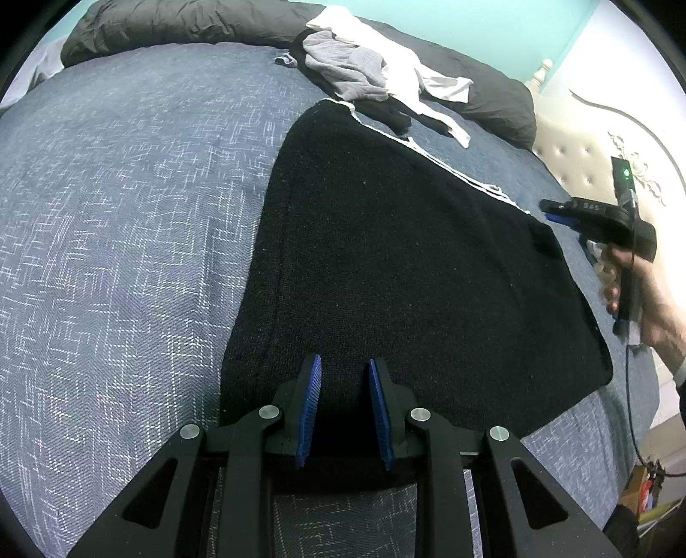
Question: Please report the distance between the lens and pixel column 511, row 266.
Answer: 219 mm

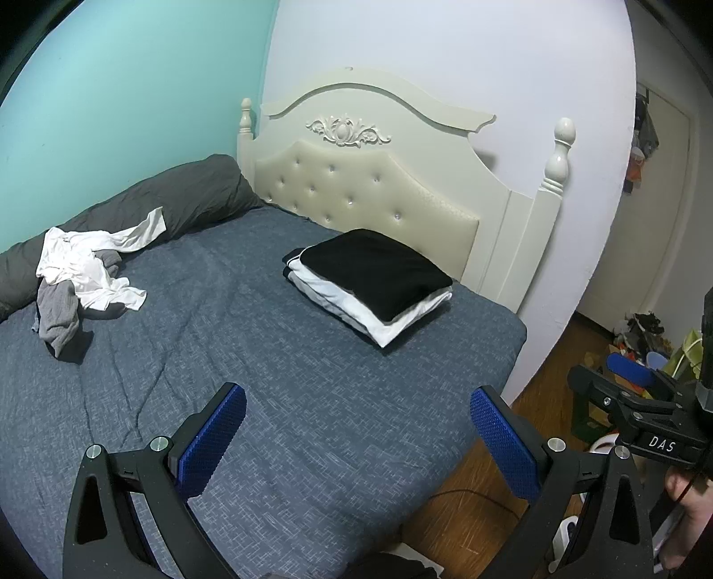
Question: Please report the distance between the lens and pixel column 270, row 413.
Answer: 424 mm

